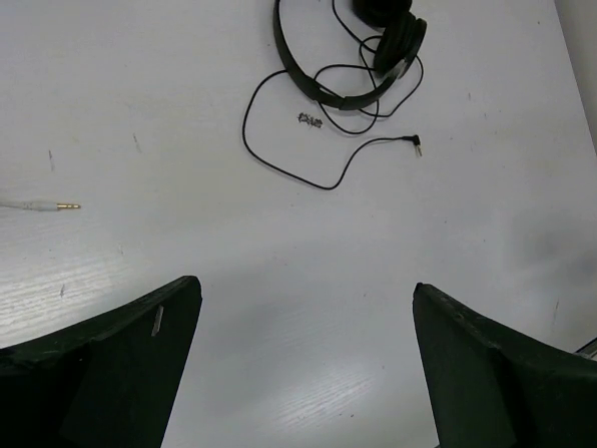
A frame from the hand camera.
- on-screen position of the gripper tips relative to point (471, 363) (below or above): Above.
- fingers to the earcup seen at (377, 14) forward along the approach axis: 16.1 inches.
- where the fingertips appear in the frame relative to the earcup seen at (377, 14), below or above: Below.
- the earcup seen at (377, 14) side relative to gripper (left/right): Right.
